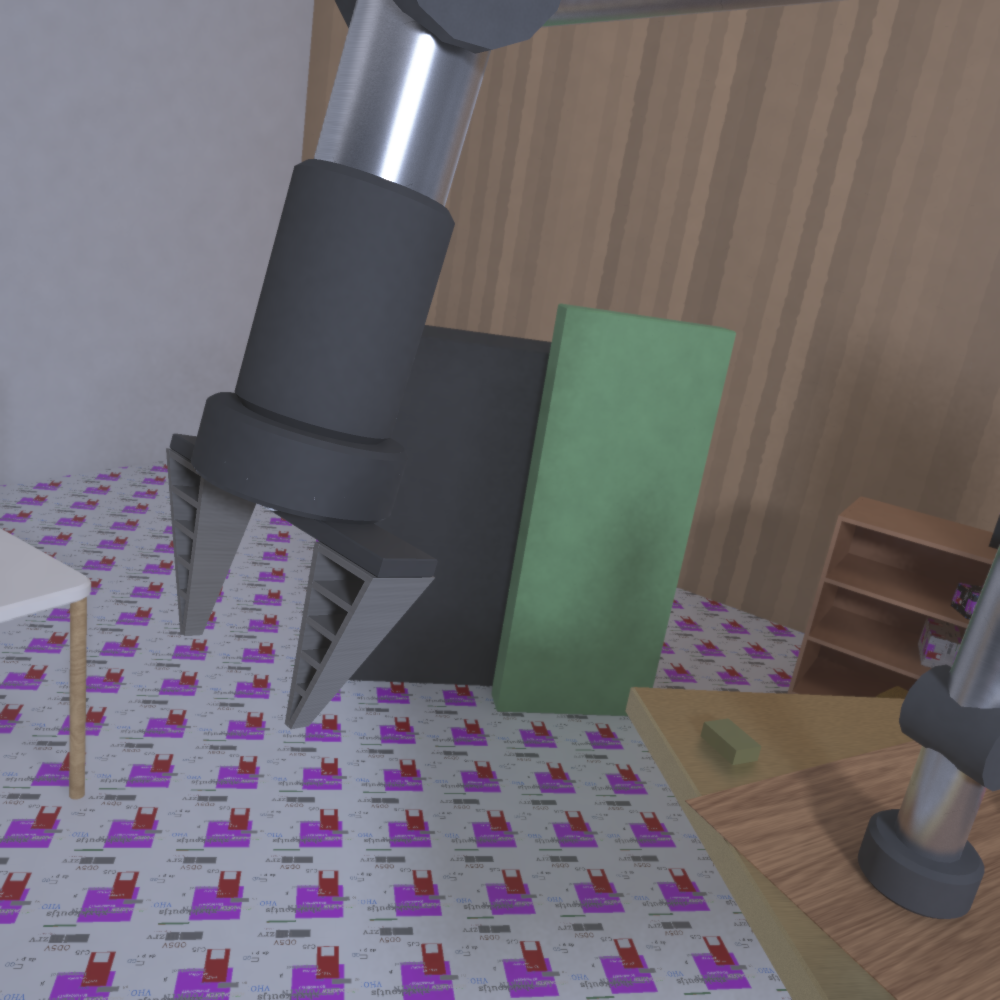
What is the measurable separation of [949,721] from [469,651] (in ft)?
5.943

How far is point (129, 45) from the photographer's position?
3.115 metres

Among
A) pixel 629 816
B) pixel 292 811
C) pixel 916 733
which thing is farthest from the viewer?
pixel 629 816

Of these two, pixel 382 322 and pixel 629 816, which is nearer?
pixel 382 322

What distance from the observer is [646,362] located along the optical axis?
6.502 ft

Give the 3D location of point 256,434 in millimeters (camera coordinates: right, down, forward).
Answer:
(-72, -19, 250)

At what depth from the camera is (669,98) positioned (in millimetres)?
2967

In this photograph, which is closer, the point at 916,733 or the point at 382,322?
the point at 382,322

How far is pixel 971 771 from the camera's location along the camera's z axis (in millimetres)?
523

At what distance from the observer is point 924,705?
0.547 meters

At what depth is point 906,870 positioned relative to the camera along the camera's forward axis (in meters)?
0.550

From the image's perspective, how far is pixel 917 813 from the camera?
0.557 meters

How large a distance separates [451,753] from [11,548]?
3.401ft

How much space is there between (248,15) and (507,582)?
273.3cm

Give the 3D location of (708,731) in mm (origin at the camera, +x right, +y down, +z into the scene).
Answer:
(175, 195, 717)

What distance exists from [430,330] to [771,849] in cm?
170.9

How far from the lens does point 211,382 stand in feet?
12.665

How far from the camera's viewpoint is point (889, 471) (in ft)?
9.141

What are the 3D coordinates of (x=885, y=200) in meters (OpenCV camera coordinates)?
(1.203, -0.935, 2.659)

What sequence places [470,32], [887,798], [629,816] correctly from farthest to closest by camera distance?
[629,816]
[887,798]
[470,32]

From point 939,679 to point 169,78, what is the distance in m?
3.589

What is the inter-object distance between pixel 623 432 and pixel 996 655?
153.2 cm

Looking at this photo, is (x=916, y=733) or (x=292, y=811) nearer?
(x=916, y=733)
